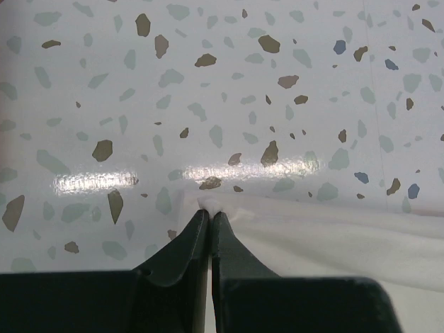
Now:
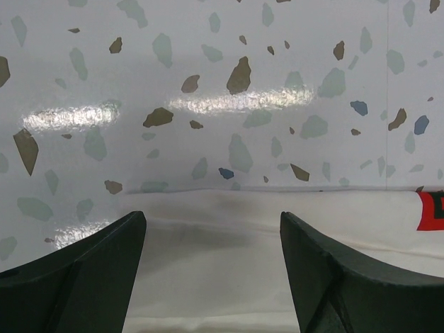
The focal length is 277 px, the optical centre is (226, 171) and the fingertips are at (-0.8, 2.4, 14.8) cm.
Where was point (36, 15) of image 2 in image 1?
[135, 114]
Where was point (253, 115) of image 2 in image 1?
[280, 183]
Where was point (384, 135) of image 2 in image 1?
[383, 199]
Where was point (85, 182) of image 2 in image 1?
[153, 231]
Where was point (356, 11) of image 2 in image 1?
[352, 109]
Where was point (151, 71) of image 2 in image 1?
[207, 150]
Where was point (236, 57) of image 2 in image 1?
[267, 141]
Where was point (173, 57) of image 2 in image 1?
[223, 140]
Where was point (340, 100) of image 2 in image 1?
[346, 171]
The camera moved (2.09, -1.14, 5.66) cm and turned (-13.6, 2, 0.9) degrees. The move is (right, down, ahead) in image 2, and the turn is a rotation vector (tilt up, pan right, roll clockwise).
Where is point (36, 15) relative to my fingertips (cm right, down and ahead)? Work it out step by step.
Match in image 1: (135, 114)
Lens distortion: small
Corrected for the turn = (135, 114) rotated by (13.6, -2, -0.9) degrees = (115, 41)
Shift in x = 115 − 36 = 79 px
Pixels from centre = 115 − 226 = -111 px
Depth = (focal length × move right − pixels from centre × move ahead) ÷ shift = (277 × 2.09 − (-111) × 5.66) ÷ 79 = (578.93 − (-628.26)) ÷ 79 = 1207.19 ÷ 79 = 15.3 cm
Right of the camera ≈ -10.7 cm
Down from the camera ≈ -8.7 cm
From the fingertips = (right, down, depth) − fingertips = (-10.7, -8.7, 15.3) − (-0.8, 2.4, 14.8) = (-9.9, -11.1, 0.5) cm
Between the fingers? no
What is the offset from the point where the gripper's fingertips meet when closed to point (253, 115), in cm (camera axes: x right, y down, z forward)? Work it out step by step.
Match in image 1: (280, 183)
Lens distortion: small
Corrected for the turn = (280, 183) rotated by (13.6, -2, -0.9) degrees = (271, 116)
Shift in x = 271 − 253 = 18 px
Pixels from centre = 271 − 226 = 45 px
Depth = (focal length × move right − pixels from centre × move ahead) ÷ shift = (277 × 2.09 − 45 × 5.66) ÷ 18 = (578.93 − 254.7) ÷ 18 = 324.23 ÷ 18 = 18.0 cm
Right of the camera = (x − centre x) × depth ÷ focal length = (253 − 226) × 18.0 ÷ 277 = 1.8 cm
Down from the camera = (y − centre y) × depth ÷ focal length = (115 − 171) × 18.0 ÷ 277 = -3.6 cm
From the fingertips = (right, down, depth) − fingertips = (1.8, -3.6, 18.0) − (-0.8, 2.4, 14.8) = (2.6, -6.0, 3.2) cm
Between the fingers? no
